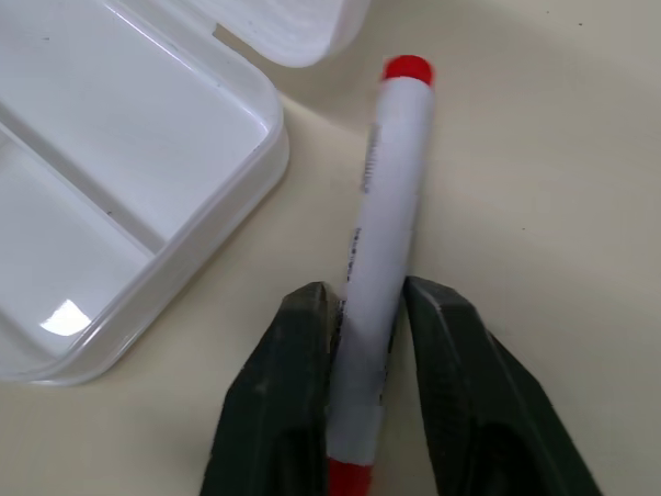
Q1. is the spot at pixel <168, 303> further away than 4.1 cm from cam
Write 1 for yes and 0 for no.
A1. 1

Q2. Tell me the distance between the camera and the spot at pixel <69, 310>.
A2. about 9.9 cm

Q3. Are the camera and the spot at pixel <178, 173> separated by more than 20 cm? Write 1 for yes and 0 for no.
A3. 0

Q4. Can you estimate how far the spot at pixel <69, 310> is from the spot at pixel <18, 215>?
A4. about 2.9 cm

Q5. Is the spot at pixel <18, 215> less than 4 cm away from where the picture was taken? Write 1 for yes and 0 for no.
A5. 0

